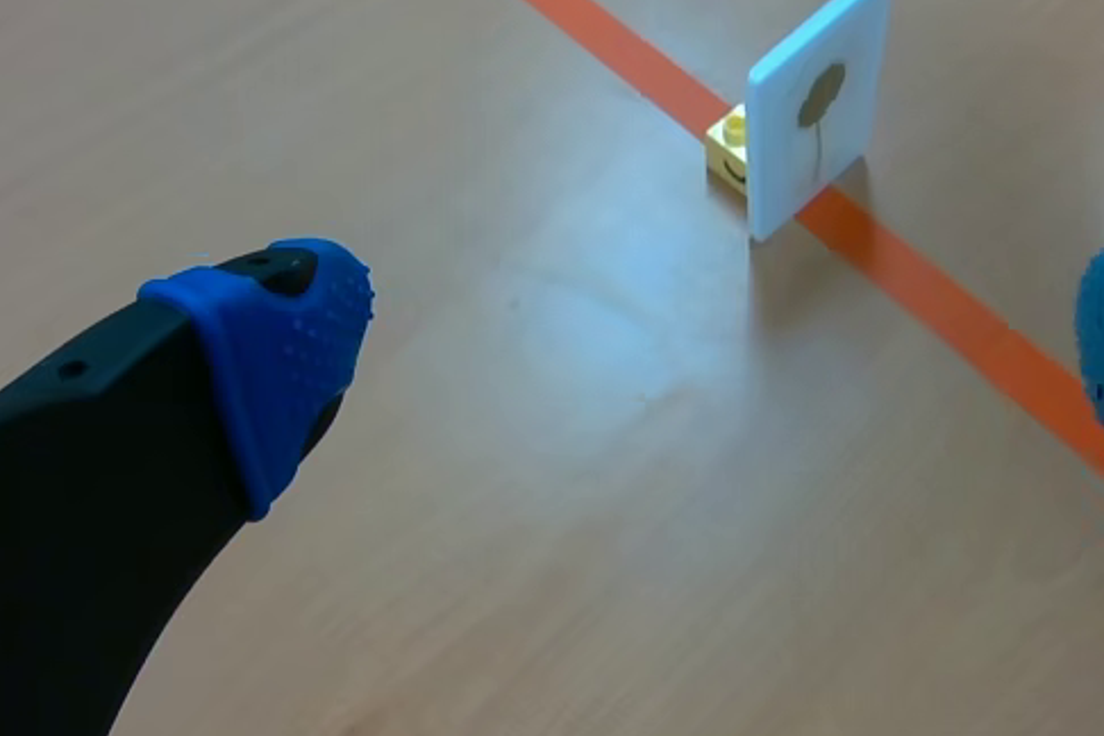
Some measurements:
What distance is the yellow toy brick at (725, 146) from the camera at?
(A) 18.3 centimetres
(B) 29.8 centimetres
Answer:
B
